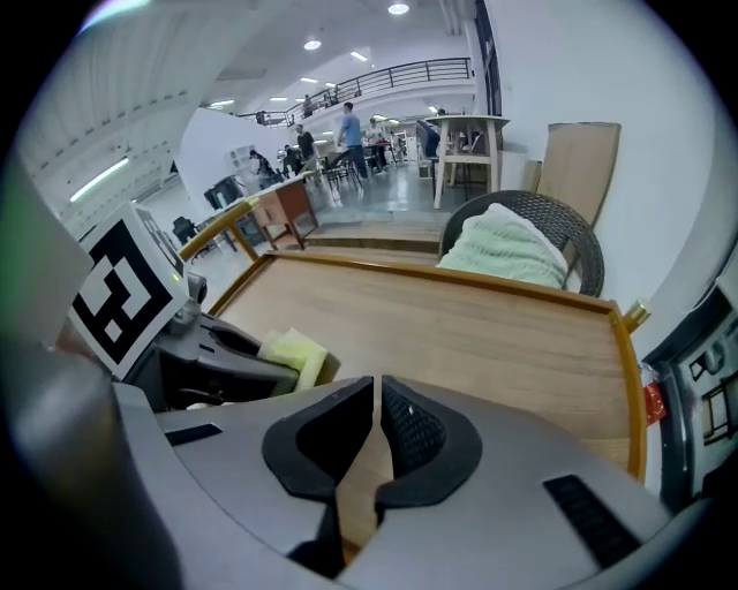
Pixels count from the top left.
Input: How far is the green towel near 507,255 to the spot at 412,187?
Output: 2.166 m
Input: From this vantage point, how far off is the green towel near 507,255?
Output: 0.412 m
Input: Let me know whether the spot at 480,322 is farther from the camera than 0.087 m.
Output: yep
